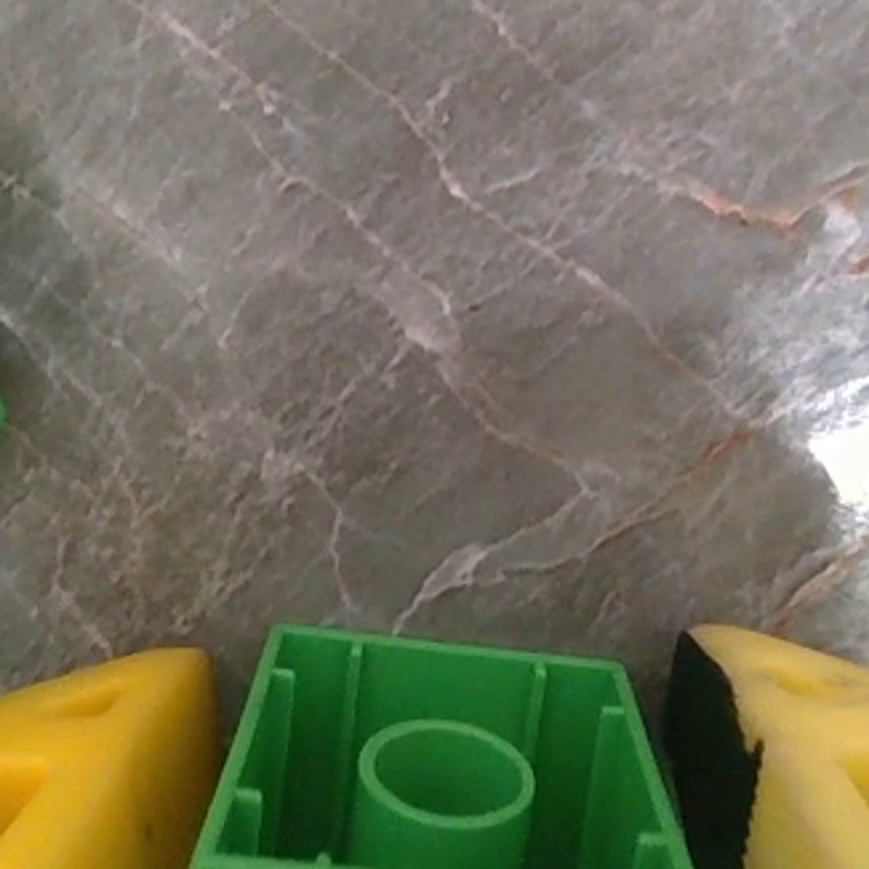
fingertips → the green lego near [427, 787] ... 0.016 m.
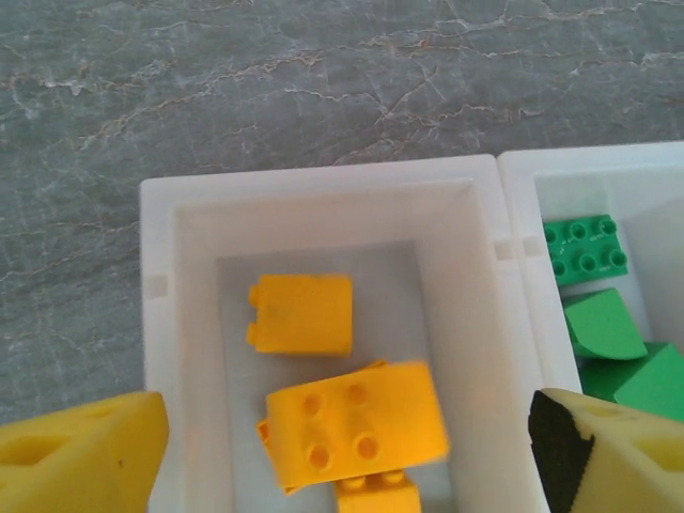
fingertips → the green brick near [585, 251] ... 0.165 m.
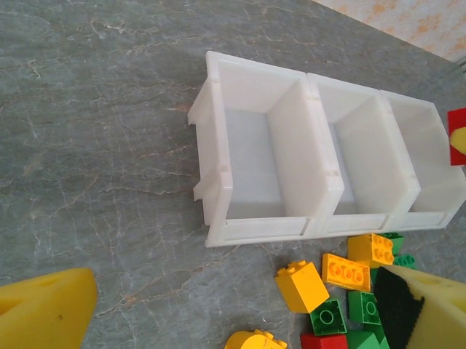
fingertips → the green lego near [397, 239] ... 0.344 m.
